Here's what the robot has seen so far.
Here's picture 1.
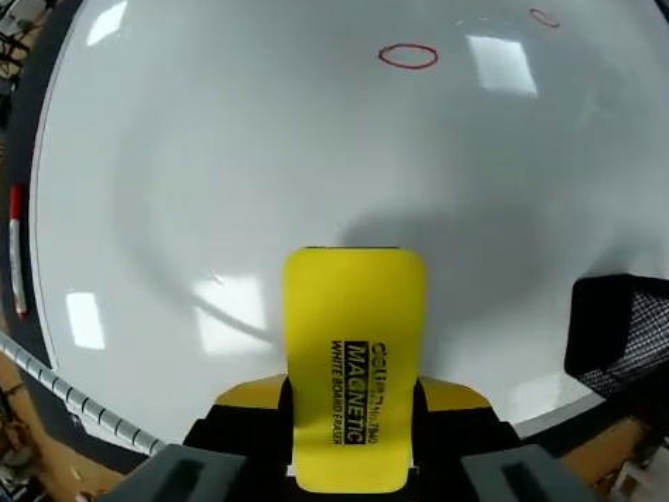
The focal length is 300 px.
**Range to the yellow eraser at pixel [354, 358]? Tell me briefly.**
Roughly 9.1 centimeters.

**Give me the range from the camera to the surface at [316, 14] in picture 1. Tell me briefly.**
About 15.4 centimeters.

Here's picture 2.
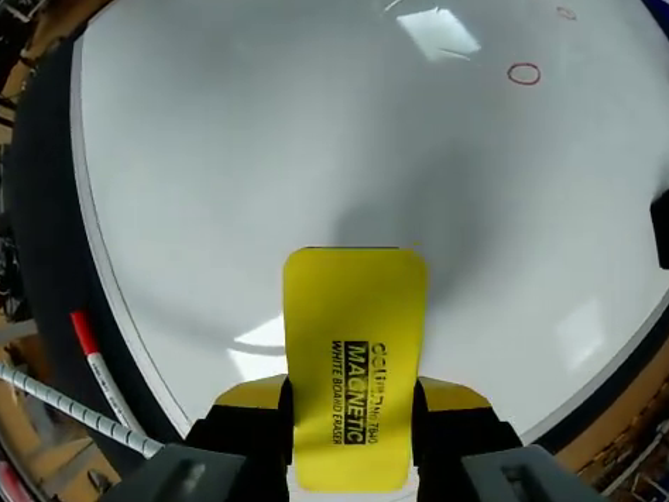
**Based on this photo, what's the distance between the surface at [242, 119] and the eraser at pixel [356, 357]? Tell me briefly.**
approx 15.8 centimeters

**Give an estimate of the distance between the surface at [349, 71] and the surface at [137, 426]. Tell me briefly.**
The distance is about 31.5 centimeters.

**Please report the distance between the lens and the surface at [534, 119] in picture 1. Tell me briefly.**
I'd estimate 14.8 centimeters.

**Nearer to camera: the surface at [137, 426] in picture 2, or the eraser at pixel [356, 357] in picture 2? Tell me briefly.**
Pretty sure it's the eraser at pixel [356, 357] in picture 2.

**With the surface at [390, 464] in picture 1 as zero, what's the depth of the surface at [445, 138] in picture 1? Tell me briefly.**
The surface at [445, 138] in picture 1 is farther by 6.3 centimeters.

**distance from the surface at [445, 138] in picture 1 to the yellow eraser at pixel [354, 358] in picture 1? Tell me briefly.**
That's roughly 12.9 centimeters.

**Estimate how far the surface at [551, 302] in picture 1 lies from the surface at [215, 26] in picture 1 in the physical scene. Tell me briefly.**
Straight line: 30.2 centimeters.

